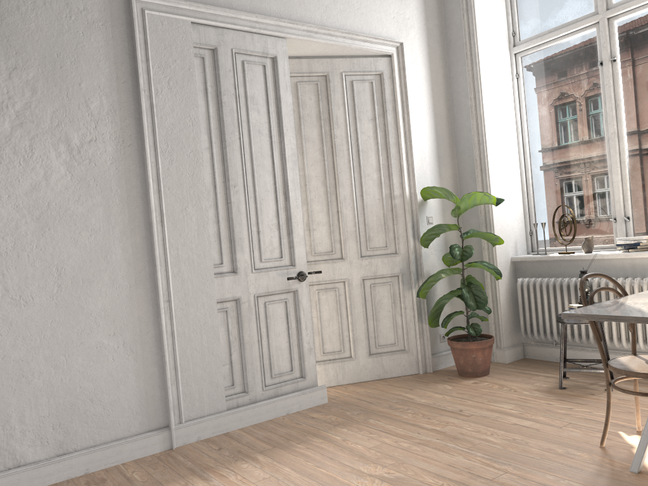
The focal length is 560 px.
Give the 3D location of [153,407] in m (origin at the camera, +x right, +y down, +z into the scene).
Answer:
(-1.08, 1.01, 3.56)

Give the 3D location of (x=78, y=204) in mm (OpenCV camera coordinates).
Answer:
(-1472, -262, 3360)

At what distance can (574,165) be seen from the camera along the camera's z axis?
16.2 ft

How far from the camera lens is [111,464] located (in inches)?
133

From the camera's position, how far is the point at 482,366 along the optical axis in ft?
15.2

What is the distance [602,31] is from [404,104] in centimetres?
169

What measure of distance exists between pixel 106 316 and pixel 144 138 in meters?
1.14

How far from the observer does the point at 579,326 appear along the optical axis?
4.62 meters

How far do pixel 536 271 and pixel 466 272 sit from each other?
63 cm

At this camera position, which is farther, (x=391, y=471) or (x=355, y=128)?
(x=355, y=128)

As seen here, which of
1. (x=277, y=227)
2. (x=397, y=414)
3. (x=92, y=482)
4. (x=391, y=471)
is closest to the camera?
(x=391, y=471)

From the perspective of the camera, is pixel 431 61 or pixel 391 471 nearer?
pixel 391 471

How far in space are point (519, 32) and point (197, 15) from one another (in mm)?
3075

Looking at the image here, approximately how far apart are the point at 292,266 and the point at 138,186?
128 cm

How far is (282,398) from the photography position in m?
4.08

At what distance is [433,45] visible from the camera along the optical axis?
5238mm

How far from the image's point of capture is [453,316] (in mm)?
4751

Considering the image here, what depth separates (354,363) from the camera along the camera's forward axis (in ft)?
15.8

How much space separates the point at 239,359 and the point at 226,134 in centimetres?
160

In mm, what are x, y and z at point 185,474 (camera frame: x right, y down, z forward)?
(-778, 1272, 3144)

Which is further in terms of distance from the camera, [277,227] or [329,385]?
[329,385]

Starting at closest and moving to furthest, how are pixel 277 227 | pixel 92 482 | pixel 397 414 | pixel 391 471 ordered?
pixel 391 471 → pixel 92 482 → pixel 397 414 → pixel 277 227

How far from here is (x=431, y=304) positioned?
5063 millimetres
